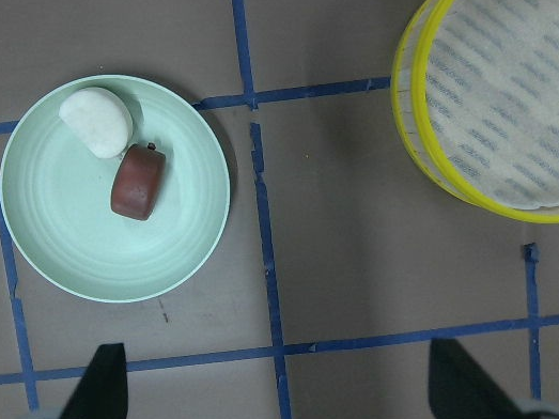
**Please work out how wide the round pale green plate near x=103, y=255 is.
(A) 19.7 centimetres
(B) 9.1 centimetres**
(A) 19.7 centimetres

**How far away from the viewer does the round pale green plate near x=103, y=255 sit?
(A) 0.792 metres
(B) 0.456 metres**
(B) 0.456 metres

